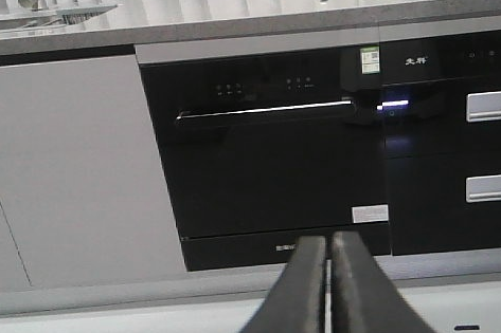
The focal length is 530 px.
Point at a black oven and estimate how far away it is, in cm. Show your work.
Position in the image: (269, 137)
Endpoints: (164, 167), (382, 148)
Apparent size = sqrt((382 - 164)^2 + (167 - 148)^2) = 219 px
Physical size ≈ 56.5 cm
Distance = focal length * physical size / apparent size = 530 * 56.5 / 219 = 136.7 cm
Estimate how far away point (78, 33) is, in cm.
123.3
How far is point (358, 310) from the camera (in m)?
0.085
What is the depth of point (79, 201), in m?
1.400
